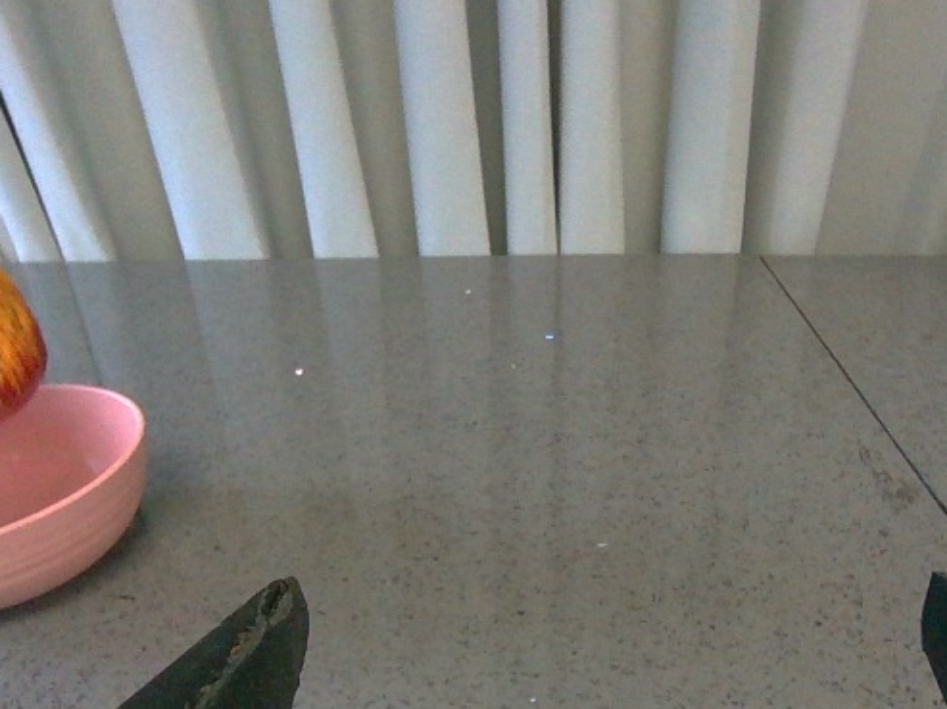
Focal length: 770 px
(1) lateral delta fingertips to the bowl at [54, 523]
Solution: 7.6 inches to the left.
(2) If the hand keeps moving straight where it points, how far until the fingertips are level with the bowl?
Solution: Roughly 6.2 inches.
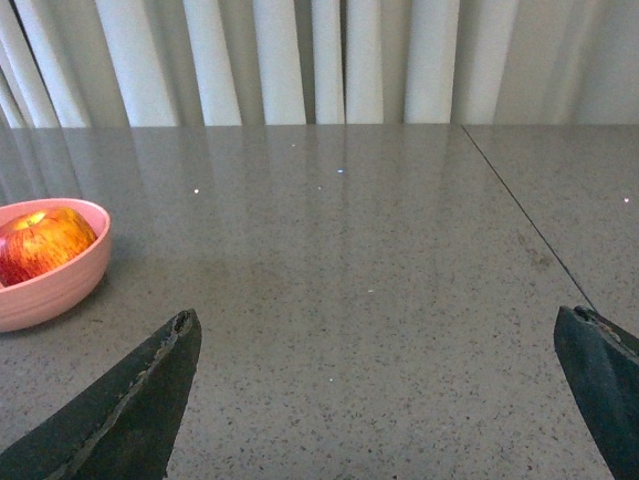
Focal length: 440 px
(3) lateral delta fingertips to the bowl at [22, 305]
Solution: 8.2 inches to the left.
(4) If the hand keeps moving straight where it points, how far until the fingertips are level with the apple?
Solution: Roughly 7.2 inches.
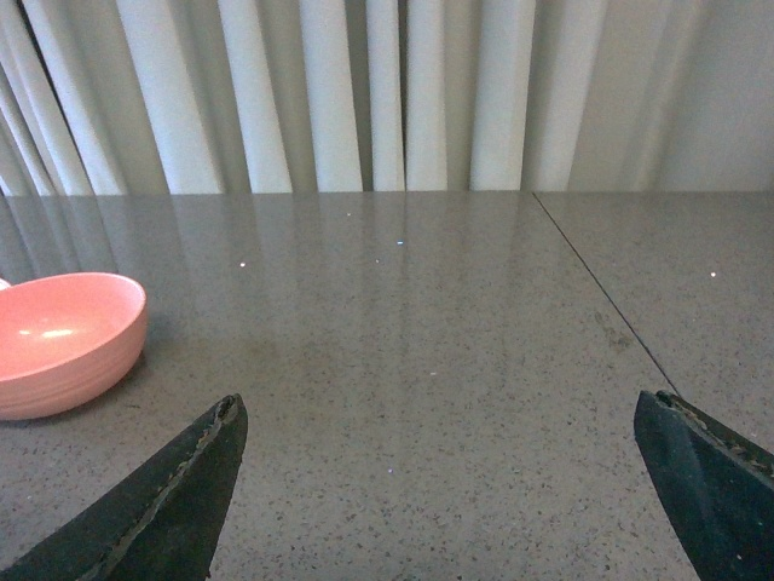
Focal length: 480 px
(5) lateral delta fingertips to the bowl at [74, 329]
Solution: 10.2 inches to the left.
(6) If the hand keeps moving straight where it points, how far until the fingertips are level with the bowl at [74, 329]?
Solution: Roughly 9.5 inches.
